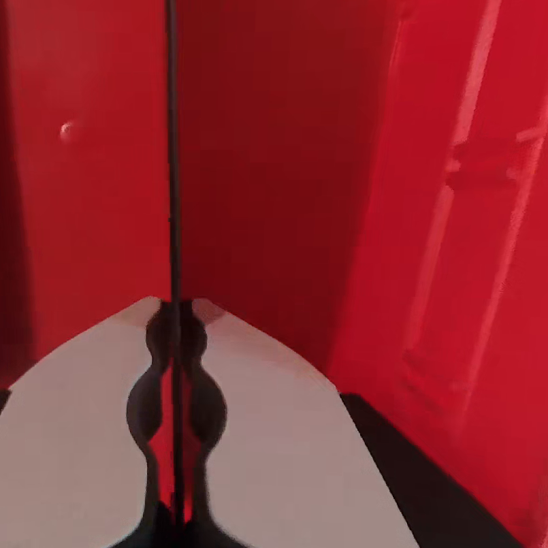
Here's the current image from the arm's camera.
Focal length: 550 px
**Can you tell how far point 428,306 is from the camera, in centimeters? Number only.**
14

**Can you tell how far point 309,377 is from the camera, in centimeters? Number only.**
10

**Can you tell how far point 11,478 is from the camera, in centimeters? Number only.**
7

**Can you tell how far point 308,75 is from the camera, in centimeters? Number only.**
18

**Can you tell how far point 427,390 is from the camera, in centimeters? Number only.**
13

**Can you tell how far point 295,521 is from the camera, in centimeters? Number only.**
7

